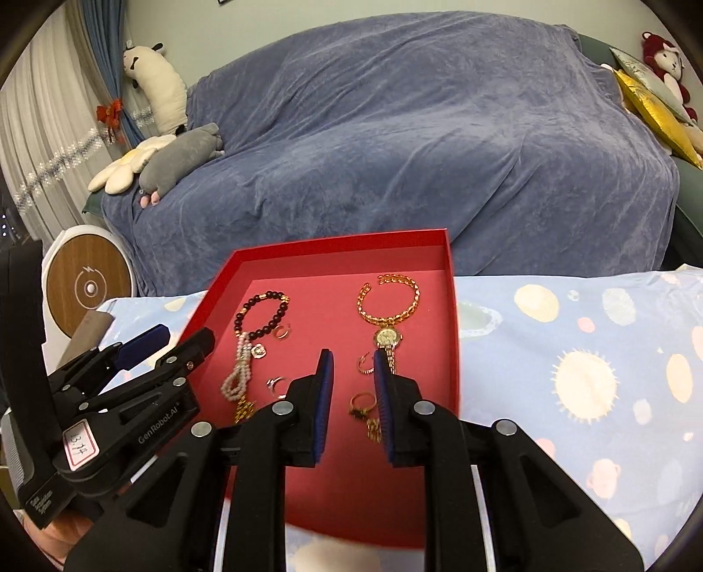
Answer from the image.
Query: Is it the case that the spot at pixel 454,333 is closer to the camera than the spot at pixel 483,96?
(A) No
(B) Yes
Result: (B) Yes
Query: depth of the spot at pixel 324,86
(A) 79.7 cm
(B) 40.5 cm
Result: (A) 79.7 cm
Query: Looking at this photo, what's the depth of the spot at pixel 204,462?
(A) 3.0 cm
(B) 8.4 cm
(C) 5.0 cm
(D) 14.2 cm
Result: (C) 5.0 cm
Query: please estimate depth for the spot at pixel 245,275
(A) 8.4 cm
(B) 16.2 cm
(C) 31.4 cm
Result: (C) 31.4 cm
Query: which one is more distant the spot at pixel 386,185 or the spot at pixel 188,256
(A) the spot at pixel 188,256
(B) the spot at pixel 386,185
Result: (A) the spot at pixel 188,256
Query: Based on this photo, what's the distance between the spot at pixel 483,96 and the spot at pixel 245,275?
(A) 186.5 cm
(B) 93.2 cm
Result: (B) 93.2 cm
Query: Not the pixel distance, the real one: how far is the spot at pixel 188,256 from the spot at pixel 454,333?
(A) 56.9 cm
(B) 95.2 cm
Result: (B) 95.2 cm
